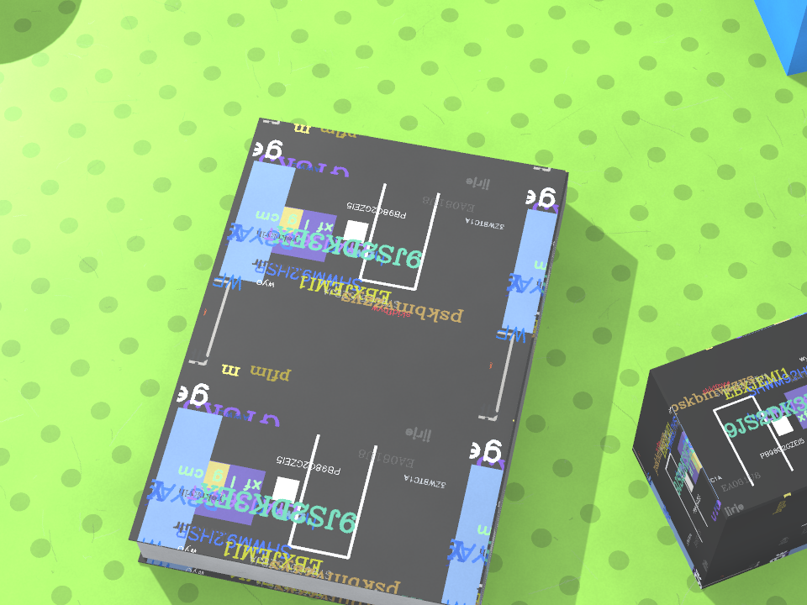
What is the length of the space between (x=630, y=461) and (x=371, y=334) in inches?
4.52

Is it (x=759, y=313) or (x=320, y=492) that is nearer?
(x=320, y=492)

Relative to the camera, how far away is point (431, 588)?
668 millimetres

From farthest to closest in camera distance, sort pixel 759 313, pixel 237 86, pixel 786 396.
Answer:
pixel 237 86
pixel 759 313
pixel 786 396

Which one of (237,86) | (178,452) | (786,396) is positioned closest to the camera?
(786,396)

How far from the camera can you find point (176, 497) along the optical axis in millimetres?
688

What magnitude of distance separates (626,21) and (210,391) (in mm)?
265

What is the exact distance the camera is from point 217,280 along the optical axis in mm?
733

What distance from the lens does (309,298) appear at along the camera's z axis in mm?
728

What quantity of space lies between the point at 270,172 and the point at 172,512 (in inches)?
6.12

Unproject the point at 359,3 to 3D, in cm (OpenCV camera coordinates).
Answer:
(-2.0, -13.7, 82.9)

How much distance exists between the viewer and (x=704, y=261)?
760 mm

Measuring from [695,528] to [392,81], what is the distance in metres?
0.256

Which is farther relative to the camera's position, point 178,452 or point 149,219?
point 149,219

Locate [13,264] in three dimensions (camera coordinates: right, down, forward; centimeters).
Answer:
(-16.6, -1.6, 76.7)

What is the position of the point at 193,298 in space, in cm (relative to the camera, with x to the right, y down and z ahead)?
(-8.8, -0.2, 75.7)

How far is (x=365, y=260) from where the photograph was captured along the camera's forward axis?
73.5 cm

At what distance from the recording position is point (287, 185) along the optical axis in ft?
2.473

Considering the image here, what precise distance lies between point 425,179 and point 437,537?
6.26 inches

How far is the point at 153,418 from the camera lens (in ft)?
2.399

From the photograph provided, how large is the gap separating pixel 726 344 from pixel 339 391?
0.153 m

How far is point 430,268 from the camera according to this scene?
733 millimetres
